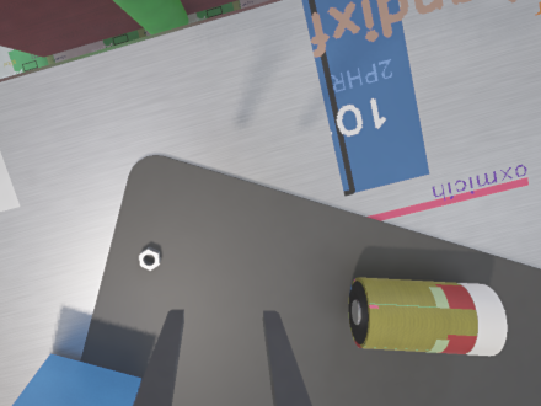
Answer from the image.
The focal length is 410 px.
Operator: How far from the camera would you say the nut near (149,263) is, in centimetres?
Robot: Approx. 21.0 cm.
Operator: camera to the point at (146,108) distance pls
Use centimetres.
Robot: Approx. 19.6 cm.
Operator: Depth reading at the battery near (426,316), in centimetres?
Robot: Approx. 19.7 cm.
